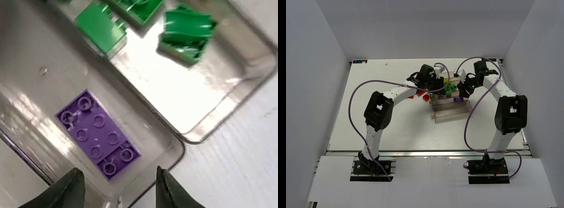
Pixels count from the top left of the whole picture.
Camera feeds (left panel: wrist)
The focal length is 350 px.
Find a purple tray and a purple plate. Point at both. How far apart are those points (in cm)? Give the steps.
Purple tray: at (28, 80), depth ~ 27.3 cm
Purple plate: at (99, 136), depth ~ 25.5 cm
Offset in the image plane ~ 7.3 cm
Depth offset = 27.3 - 25.5 = 1.8 cm
Total distance = sqrt(offset in the image plane**2 + depth offset**2) = sqrt(7.3**2 + 1.8**2) = 7.5 cm
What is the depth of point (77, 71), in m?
0.27
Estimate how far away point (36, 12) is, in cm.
26.9
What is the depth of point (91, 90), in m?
0.27
